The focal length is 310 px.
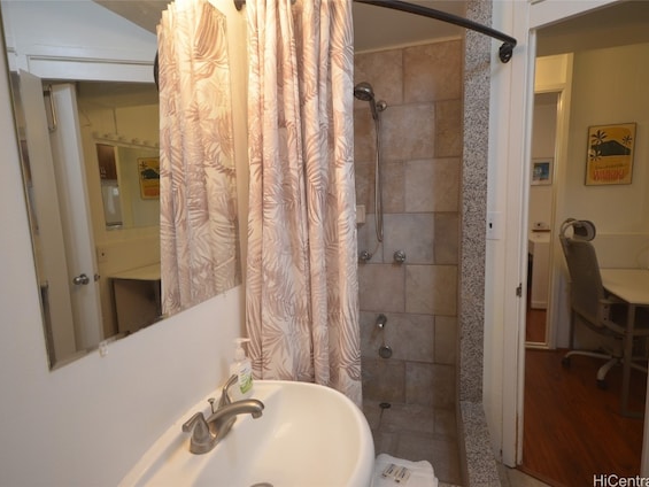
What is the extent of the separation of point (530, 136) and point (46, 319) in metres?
1.73

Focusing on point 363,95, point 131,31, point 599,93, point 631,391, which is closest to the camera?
point 131,31

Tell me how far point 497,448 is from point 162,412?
161cm

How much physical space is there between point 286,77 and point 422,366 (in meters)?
1.79

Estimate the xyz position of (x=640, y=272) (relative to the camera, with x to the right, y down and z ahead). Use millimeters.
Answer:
(2471, 231, 2487)

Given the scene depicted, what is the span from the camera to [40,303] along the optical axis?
515mm

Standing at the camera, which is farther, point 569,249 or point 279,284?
point 569,249

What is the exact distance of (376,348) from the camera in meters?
2.03

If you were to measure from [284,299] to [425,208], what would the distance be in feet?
3.78

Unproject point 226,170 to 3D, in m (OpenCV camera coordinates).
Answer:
(-0.33, -0.25, 1.05)

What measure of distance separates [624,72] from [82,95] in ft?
12.0

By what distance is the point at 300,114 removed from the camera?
1.05 m

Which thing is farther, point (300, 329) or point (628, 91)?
point (628, 91)

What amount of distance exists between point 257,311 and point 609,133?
323cm

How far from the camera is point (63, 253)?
1.84 ft

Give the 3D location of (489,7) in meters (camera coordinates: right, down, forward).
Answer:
(0.71, -1.01, 1.35)

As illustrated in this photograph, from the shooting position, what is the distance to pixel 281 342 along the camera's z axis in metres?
1.08

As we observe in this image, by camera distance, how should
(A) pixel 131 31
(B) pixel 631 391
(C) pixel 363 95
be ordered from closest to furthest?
(A) pixel 131 31
(C) pixel 363 95
(B) pixel 631 391

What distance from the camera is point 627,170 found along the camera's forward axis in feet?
8.64

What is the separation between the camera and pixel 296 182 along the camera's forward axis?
105 centimetres

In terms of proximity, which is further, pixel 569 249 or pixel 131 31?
pixel 569 249

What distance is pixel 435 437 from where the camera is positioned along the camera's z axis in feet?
5.58

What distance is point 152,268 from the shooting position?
2.56 ft
